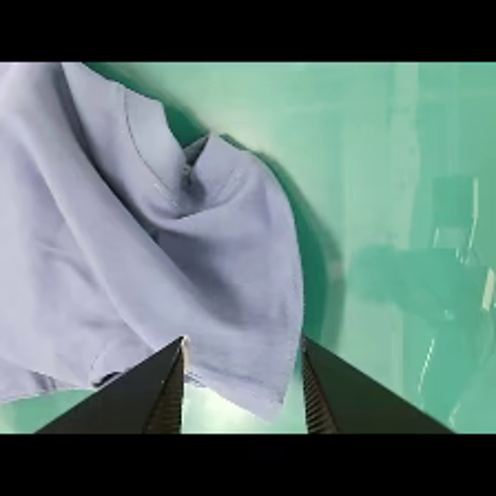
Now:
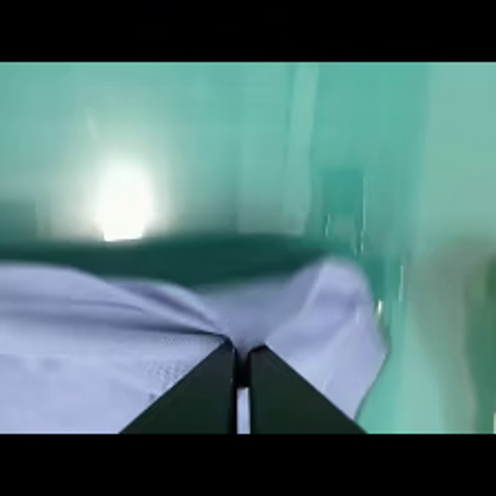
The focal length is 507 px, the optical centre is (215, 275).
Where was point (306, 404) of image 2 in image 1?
on the gripper
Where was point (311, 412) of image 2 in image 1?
on the gripper
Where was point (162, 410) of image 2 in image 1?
on the gripper
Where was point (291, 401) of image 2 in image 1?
on the gripper
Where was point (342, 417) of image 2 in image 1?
on the gripper
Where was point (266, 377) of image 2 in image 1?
on the gripper
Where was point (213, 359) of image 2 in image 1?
on the gripper
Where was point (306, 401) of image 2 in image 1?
on the gripper
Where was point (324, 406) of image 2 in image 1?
on the gripper
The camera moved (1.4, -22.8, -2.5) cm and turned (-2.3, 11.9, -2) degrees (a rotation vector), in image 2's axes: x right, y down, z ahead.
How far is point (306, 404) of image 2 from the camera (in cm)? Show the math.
Same point in image 1: it moves with the camera, so can't triangulate
Depth ≈ 11.5 cm
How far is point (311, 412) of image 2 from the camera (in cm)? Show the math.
Same point in image 1: it moves with the camera, so can't triangulate
Depth ≈ 11.1 cm
